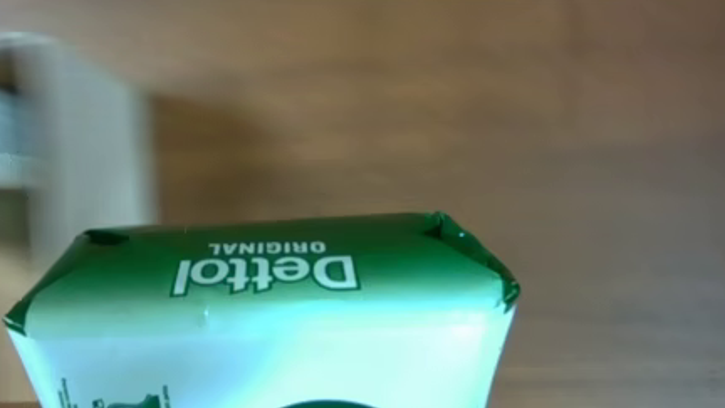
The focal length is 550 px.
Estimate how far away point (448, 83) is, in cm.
29.4
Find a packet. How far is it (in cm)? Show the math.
Pixel: (262, 358)
Edges: (27, 371), (494, 371)
Span in the image = 494 - 27 = 467 px
Real span: about 5.2 cm
Depth = focal length * real span / span in the image = 550 * 5.2 / 467 = 6.1 cm
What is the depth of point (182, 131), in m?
0.318
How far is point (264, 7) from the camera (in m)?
0.311
